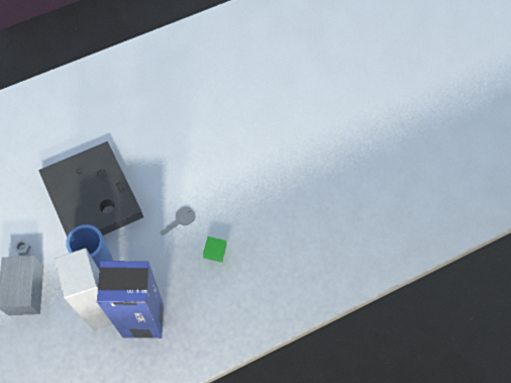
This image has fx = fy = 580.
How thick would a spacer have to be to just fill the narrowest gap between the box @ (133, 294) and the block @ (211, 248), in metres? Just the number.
0.084
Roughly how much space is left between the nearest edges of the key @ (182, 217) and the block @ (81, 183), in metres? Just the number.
0.033
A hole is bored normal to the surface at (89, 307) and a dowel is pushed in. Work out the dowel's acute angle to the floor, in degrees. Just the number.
0
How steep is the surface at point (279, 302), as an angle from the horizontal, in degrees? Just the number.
0
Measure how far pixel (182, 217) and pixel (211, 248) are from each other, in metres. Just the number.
0.069
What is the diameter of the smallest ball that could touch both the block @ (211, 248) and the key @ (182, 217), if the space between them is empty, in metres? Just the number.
0.037
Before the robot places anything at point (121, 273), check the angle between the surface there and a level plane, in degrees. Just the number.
0
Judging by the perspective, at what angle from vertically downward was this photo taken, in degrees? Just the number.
27
